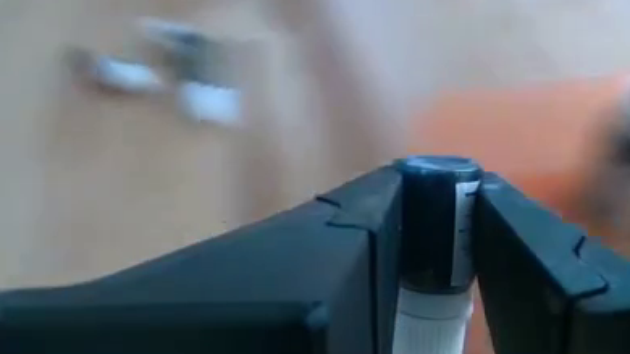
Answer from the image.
in-plane offset from the gripper's centerline to the white cap at (433, 317):
0.2 cm to the left, 1.7 cm down
the white cap at (433, 317) observed depth:
9.8 cm
